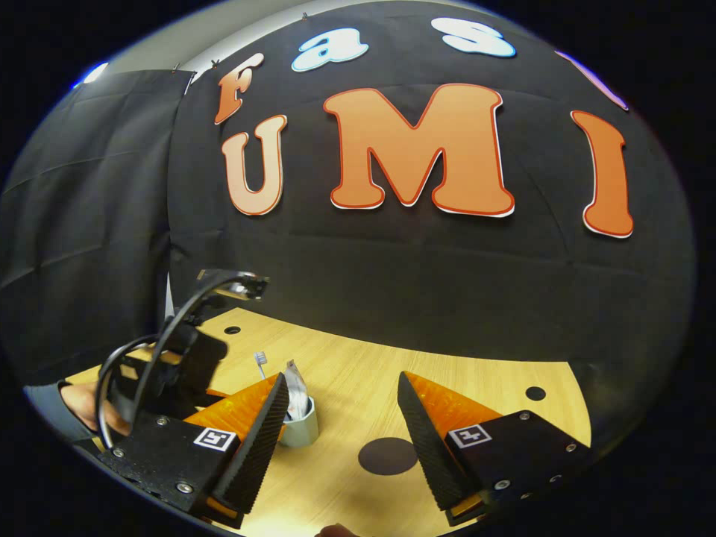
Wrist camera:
Which is the more distant of the cup located at [300, 428] and the point at [344, 315]? Answer: The point at [344, 315]
How far from the camera would you say the point at [241, 318] is? Use cm. No need to be exact. Answer: Roughly 67 cm
How much is the distance from the point at [441, 336] to the cup located at [300, 428]? Use cm. No need to be exact. Answer: Roughly 38 cm
Tell which is farther away: the point at [441, 336] or the point at [246, 181]. Answer: The point at [246, 181]
